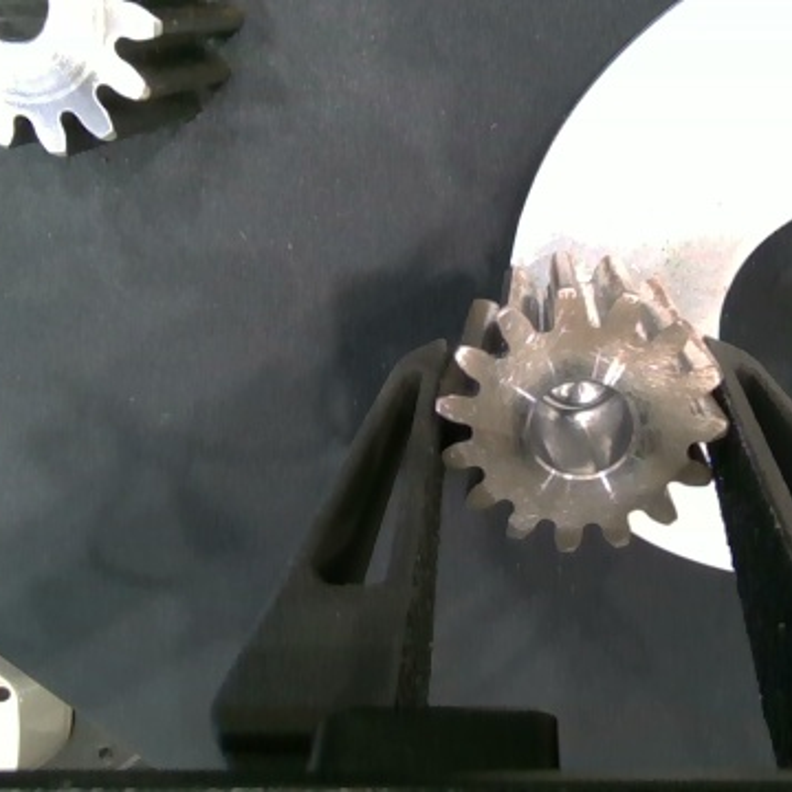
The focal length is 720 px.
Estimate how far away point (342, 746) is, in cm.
5.7
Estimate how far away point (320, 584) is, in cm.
7.6
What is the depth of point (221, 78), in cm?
13.3
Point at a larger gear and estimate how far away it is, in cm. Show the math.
Pixel: (590, 414)
Endpoints: (511, 514), (665, 300)
Apparent size = √((665 − 511)² + (514 − 300)²) = 264 px
Actual size ≈ 3.9 cm
Distance = focal length × actual size / apparent size = 720 × 3.9 / 264 = 10.6 cm
